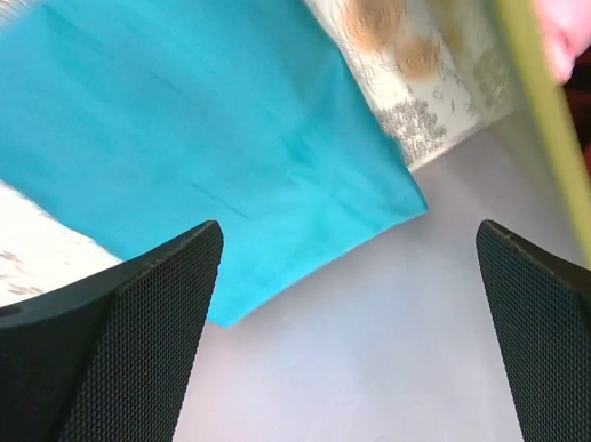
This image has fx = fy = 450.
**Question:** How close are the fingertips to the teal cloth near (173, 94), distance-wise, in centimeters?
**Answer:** 15.3 centimeters

